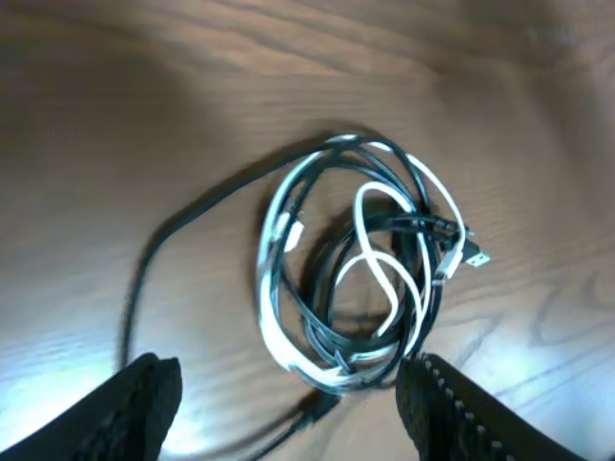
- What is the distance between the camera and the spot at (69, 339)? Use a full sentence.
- Looking through the camera, the spot at (69, 339) is about 16.8 cm away.
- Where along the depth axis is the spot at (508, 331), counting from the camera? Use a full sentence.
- The spot at (508, 331) appears at a camera distance of 33.7 cm.
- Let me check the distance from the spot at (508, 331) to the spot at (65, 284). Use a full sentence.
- The vector from the spot at (508, 331) to the spot at (65, 284) has a length of 31.5 cm.
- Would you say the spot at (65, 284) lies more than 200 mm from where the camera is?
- No.
